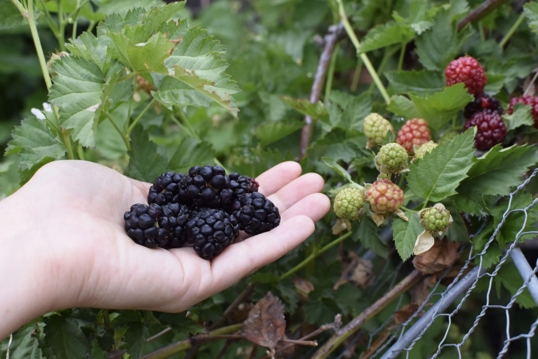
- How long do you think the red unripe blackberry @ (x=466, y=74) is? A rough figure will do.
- 24 millimetres.
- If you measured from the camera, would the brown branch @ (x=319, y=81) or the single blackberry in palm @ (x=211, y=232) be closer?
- The single blackberry in palm.
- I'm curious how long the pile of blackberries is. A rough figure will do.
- 81 millimetres.
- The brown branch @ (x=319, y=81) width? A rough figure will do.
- 7 millimetres.
